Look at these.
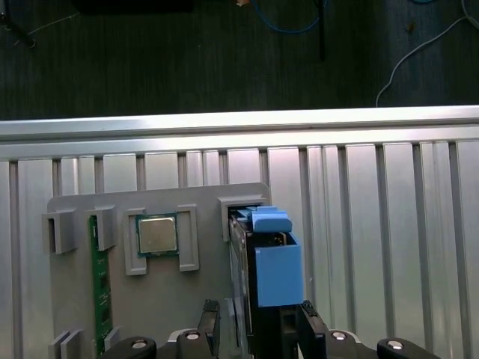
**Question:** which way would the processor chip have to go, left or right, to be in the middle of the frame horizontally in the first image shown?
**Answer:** right

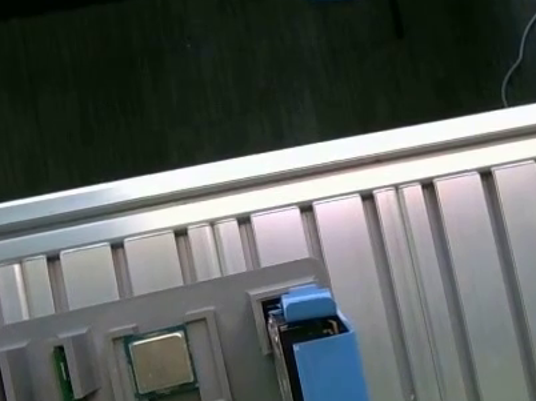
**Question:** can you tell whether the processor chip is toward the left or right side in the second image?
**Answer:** left

